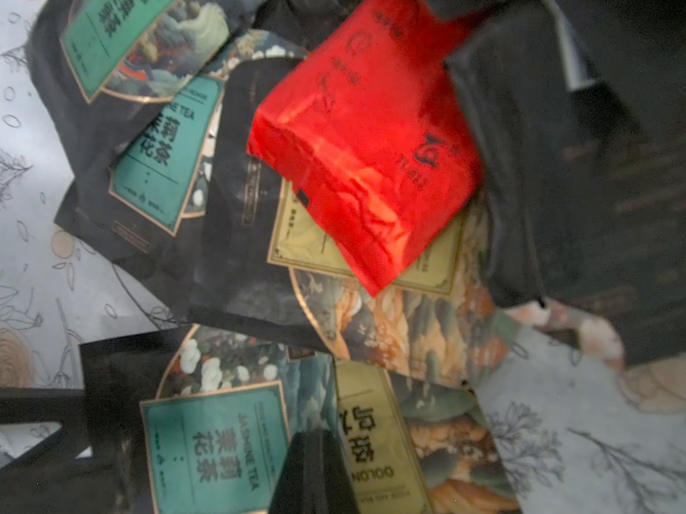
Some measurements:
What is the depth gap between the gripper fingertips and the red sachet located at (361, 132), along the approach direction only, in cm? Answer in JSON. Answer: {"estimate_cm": 1.6}
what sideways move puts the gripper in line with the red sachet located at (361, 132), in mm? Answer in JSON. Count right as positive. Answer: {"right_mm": 11}
